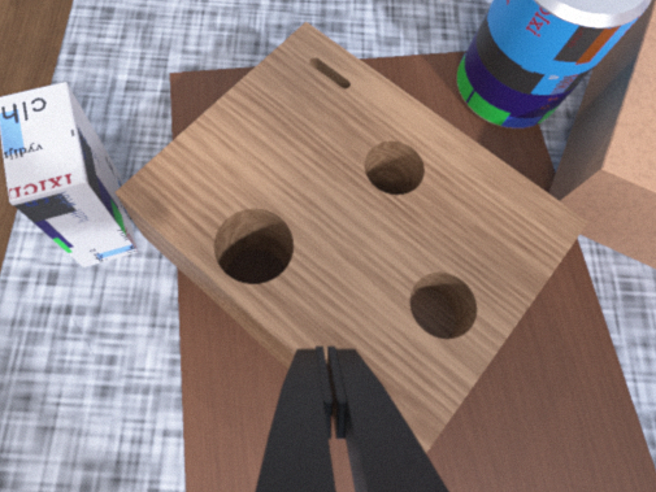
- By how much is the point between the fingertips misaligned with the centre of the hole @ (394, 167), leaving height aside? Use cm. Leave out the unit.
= 12.4
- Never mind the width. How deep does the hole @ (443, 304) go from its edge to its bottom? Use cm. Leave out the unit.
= 3.2
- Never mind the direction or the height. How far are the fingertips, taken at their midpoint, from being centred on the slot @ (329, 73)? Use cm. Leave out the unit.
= 17.4
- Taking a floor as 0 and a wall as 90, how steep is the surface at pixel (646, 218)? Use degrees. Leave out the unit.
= 90
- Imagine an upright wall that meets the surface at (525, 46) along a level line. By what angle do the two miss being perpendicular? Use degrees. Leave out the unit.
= 90
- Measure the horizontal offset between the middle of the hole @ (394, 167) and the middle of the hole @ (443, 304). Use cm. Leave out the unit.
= 7.6
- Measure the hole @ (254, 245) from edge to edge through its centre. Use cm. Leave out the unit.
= 4.0
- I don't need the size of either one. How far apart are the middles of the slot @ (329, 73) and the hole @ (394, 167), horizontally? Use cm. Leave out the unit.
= 6.8
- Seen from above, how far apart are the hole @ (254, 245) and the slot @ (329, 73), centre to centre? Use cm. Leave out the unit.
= 11.2
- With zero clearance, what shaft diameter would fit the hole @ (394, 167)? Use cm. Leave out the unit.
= 3.2
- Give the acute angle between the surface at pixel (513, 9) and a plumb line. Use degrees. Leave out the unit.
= 0
